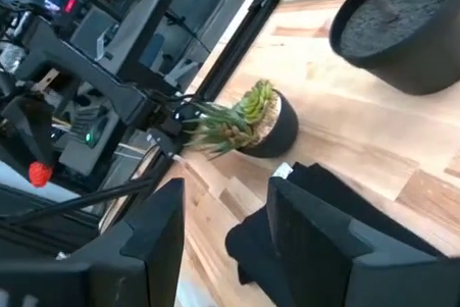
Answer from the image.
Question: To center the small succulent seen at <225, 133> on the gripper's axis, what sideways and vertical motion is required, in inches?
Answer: Aligning the claw with the small succulent seen at <225, 133> in the end effector's frame takes 1.0 in right and 3.9 in down.

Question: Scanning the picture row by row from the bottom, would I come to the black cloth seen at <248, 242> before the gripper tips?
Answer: Yes.

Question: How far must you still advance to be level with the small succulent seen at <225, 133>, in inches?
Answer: Close to 12.6 in.

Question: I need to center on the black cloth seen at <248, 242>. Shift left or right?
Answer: Right, I think.

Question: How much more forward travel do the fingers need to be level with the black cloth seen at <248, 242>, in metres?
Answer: The black cloth seen at <248, 242> is 0.238 m ahead.

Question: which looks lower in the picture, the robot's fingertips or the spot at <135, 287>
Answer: In the picture, the spot at <135, 287> appears lower than the robot's fingertips.

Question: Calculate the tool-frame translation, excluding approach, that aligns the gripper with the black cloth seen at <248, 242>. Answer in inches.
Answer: The alignment correction needed for the black cloth seen at <248, 242> in the gripper's own frame is 1.9 in right and 8.3 in down.

